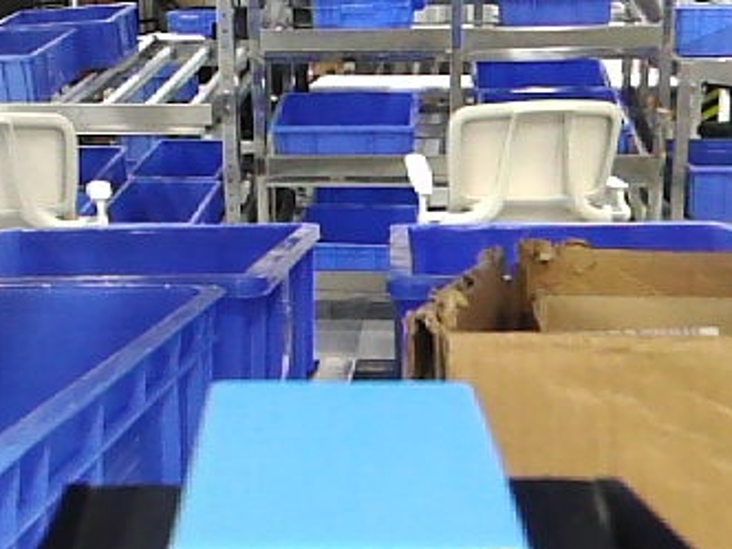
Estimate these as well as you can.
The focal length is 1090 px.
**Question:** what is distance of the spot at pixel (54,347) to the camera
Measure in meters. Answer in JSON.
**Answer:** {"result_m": 0.70}

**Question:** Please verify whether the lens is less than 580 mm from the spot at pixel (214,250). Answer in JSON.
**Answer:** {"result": false}

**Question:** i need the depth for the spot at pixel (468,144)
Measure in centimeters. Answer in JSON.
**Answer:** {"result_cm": 235}

